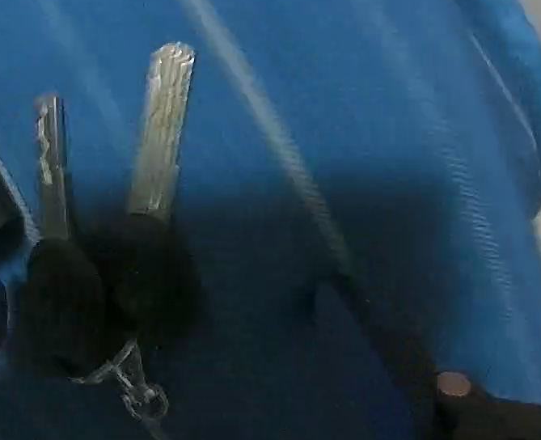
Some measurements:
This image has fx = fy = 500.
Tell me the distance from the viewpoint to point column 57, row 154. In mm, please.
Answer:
Around 120 mm.
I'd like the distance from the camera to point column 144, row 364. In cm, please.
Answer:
Around 13.2 cm.
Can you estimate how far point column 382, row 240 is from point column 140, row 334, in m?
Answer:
roughly 0.068 m
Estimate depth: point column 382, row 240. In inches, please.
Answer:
I'd say 5.1 in.
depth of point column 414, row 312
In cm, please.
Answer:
13.6 cm.
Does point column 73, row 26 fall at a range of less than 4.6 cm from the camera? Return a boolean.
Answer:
False
